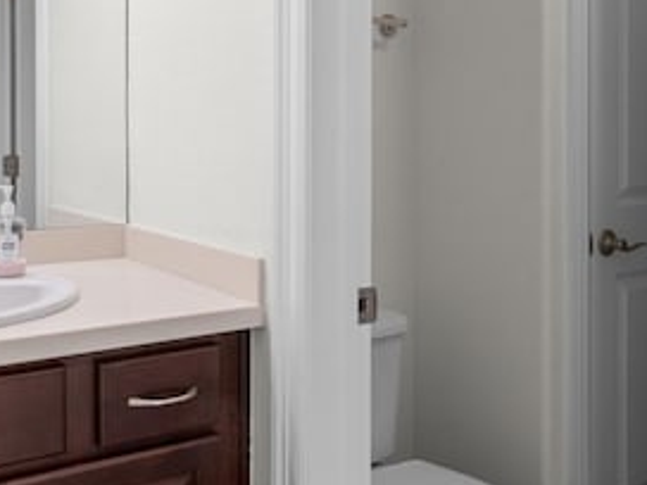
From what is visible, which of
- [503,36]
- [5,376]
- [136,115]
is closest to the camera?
[5,376]

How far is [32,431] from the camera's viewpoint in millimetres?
1134

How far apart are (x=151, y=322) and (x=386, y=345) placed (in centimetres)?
85

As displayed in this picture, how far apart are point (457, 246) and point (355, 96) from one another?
3.33 ft

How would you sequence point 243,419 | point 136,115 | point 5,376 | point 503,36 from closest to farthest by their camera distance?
point 5,376 < point 243,419 < point 136,115 < point 503,36

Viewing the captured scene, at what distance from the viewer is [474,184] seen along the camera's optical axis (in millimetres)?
2154

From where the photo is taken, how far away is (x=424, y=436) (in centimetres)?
236

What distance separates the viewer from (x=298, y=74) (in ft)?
4.00

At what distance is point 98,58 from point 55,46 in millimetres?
101

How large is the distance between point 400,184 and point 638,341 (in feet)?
2.36

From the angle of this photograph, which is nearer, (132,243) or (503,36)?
(132,243)

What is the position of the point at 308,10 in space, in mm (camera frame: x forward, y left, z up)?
(1207, 24, 350)

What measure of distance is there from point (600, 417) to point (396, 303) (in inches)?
21.8

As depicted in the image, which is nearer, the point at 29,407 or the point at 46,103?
the point at 29,407

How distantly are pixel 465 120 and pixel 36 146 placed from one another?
1089mm

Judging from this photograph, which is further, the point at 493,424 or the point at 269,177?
the point at 493,424

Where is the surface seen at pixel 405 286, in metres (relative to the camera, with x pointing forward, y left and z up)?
(2.30, -0.21, -0.11)

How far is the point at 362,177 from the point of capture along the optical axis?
4.26ft

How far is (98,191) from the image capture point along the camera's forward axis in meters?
1.75

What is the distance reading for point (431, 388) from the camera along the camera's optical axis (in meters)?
2.34

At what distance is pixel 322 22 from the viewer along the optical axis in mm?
1223

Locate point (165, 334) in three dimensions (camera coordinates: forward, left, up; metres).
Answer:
(1.25, 0.24, -0.14)

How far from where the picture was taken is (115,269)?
1640 millimetres
